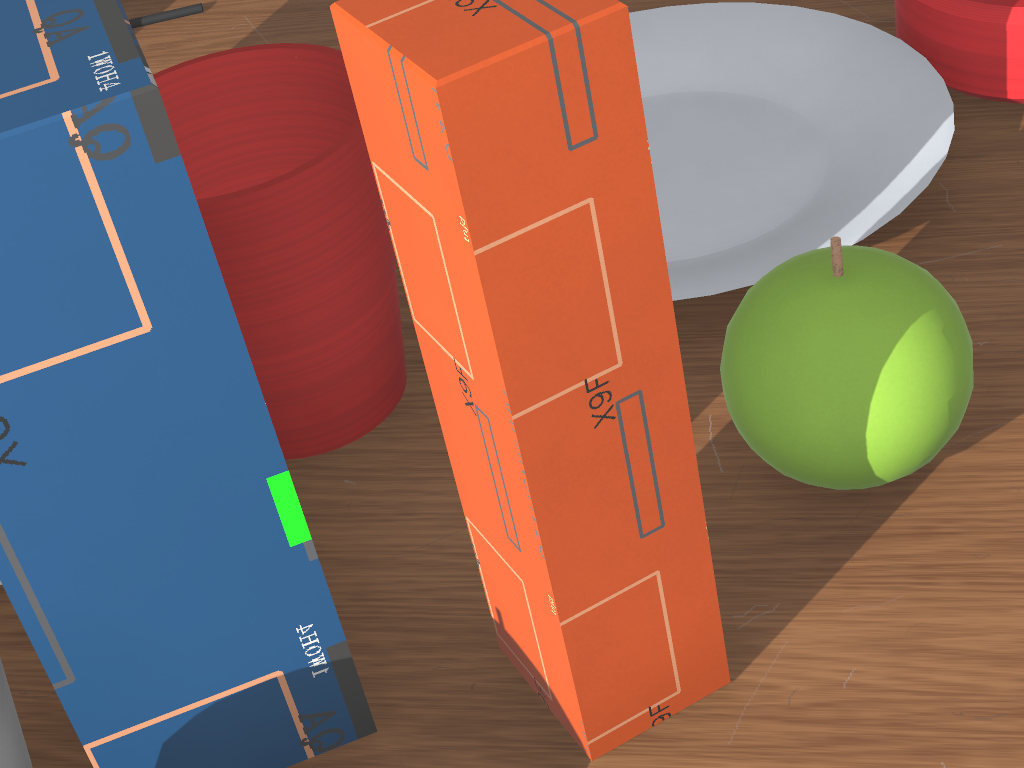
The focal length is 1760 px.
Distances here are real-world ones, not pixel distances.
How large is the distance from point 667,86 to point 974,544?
0.247m

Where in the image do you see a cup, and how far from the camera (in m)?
(295,234), 0.446 m

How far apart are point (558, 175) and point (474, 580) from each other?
0.163m

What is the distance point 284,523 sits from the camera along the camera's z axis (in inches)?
14.53

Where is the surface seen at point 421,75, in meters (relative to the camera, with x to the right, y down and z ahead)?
(-0.015, -0.052, 0.294)

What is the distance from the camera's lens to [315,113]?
0.500 m

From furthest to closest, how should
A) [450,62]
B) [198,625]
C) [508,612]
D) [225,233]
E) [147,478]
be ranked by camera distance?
[225,233], [508,612], [198,625], [147,478], [450,62]

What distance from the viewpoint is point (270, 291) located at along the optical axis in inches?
17.88

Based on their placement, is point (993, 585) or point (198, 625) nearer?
point (198, 625)

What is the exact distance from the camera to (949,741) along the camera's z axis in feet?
1.249

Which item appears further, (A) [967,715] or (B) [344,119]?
(B) [344,119]

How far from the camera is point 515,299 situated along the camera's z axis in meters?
0.319

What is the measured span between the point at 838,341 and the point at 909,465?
0.038 m

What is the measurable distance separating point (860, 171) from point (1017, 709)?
8.33 inches

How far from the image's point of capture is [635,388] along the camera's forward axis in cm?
34.4

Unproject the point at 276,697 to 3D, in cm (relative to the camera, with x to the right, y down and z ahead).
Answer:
(-5.3, 7.0, 39.5)

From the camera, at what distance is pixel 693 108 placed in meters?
0.605

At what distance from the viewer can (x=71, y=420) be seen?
33.8cm
